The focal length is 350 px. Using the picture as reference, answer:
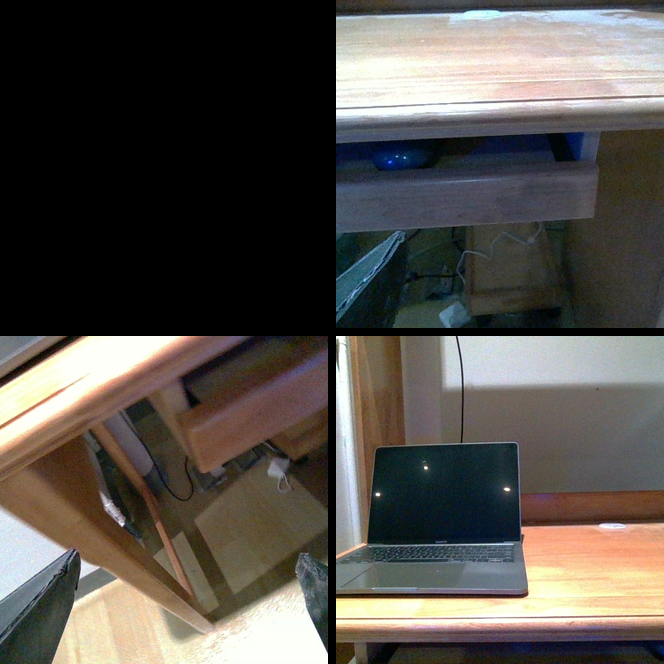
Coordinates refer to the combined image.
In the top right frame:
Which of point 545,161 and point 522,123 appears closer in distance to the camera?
point 522,123

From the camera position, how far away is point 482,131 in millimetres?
248

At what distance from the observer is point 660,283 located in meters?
0.407

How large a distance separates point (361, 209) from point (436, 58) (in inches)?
6.58

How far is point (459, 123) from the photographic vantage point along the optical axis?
9.59 inches

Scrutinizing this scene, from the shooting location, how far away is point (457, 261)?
3.771 ft

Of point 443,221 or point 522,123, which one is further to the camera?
point 443,221

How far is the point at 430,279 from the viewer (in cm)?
109.9

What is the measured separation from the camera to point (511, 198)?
0.951 feet

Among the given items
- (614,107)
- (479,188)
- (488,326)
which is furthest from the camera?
(488,326)

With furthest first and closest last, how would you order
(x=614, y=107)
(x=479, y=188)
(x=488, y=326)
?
(x=488, y=326) → (x=479, y=188) → (x=614, y=107)

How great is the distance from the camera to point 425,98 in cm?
25.4

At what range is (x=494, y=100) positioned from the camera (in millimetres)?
248

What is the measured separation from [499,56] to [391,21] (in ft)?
1.027

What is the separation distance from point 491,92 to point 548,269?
83.3cm

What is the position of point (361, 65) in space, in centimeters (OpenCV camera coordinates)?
(-13.1, -9.4, 34.1)

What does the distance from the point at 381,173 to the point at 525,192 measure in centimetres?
11.7

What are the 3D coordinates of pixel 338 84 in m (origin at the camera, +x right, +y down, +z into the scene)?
(-0.131, -0.065, 0.291)

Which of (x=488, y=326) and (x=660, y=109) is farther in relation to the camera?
(x=488, y=326)

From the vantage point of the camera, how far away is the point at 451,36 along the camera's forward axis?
1.538 ft

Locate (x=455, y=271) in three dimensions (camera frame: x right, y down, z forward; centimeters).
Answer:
(-13.9, 33.7, 111.0)

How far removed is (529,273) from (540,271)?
3.2cm

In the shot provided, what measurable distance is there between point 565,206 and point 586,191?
0.82 inches
